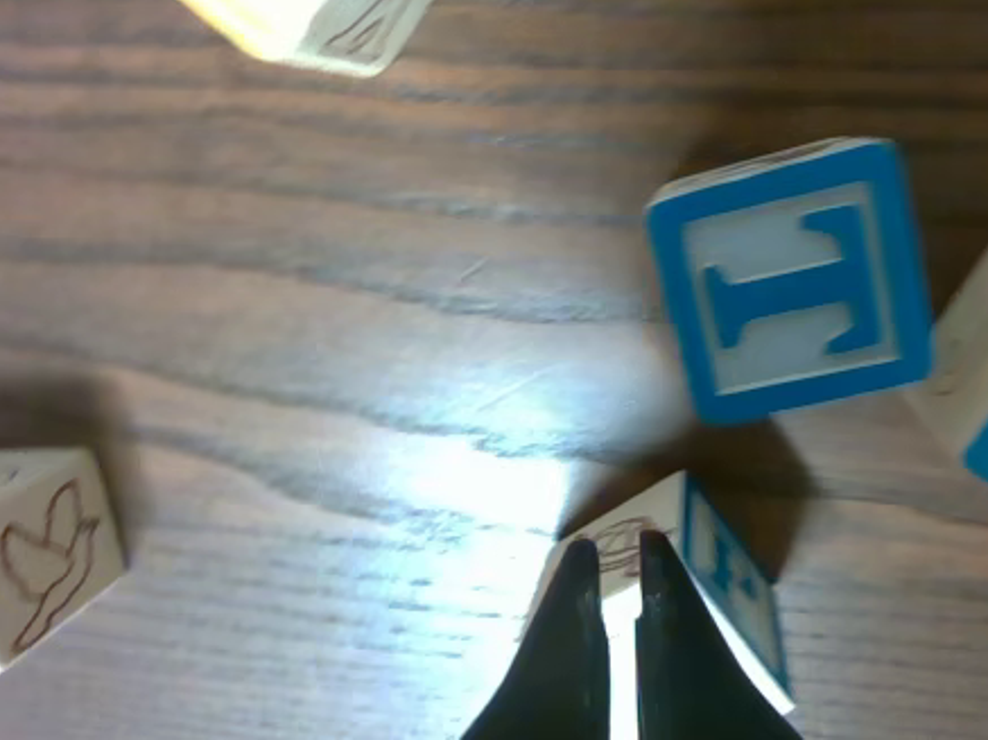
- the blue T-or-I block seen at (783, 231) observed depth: 3.5 inches
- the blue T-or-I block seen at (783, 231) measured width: 1.2 inches
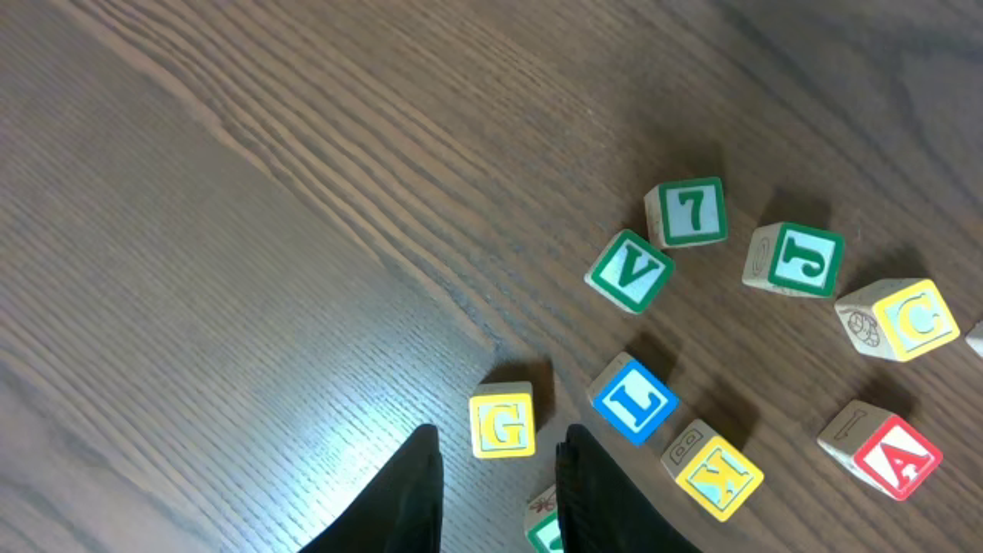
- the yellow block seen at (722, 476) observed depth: 9.1 inches
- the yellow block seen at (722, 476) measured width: 1.2 inches
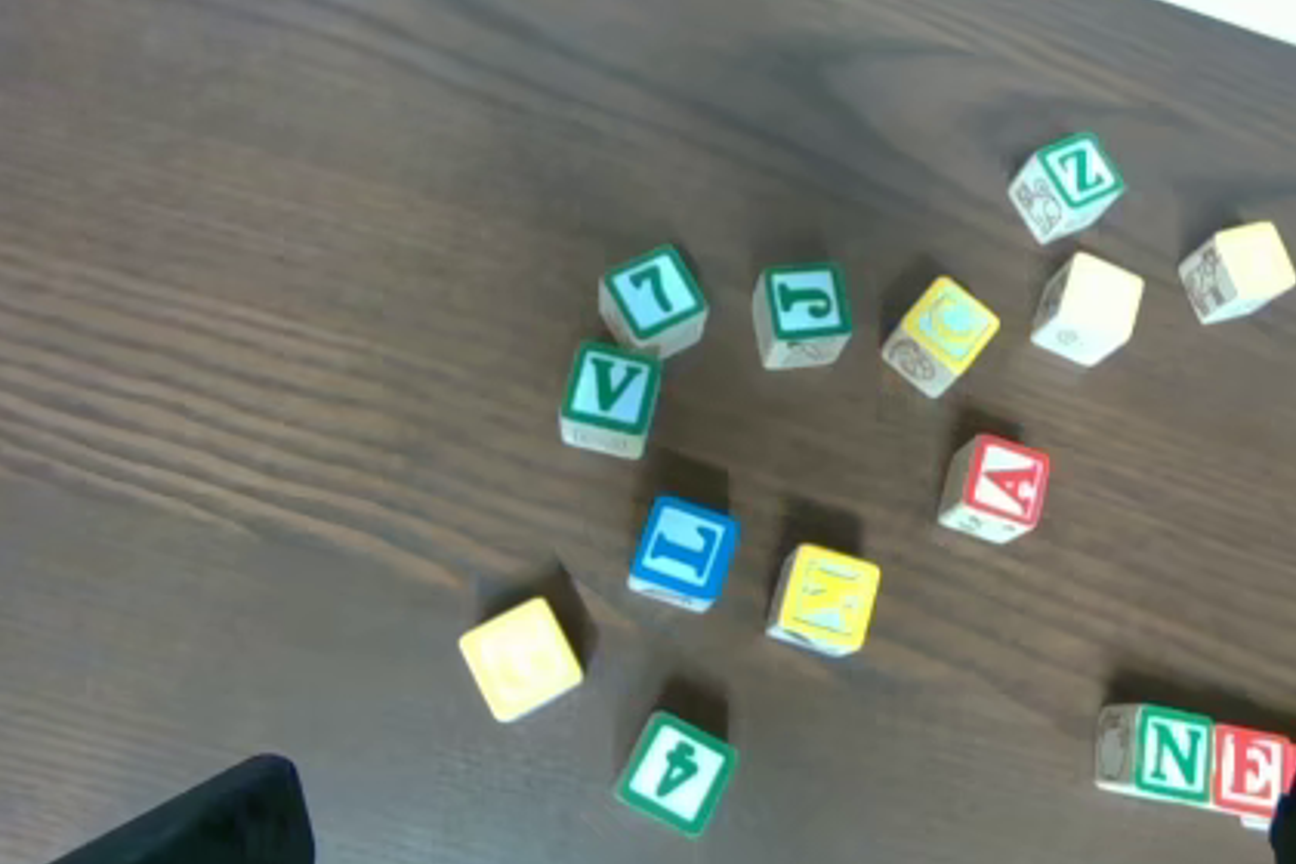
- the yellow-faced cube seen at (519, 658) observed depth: 12.6 inches
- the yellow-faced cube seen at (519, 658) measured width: 1.2 inches
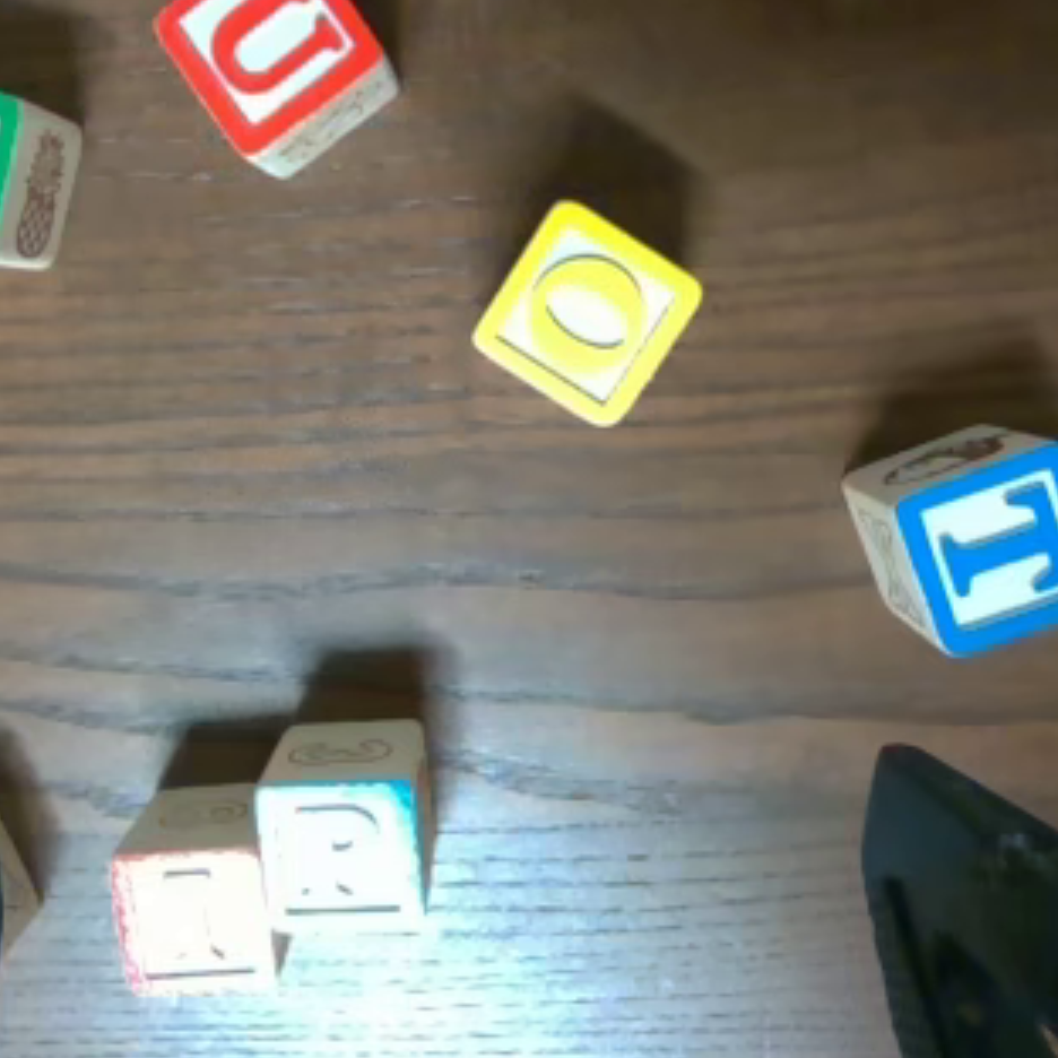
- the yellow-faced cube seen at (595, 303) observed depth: 7.4 inches
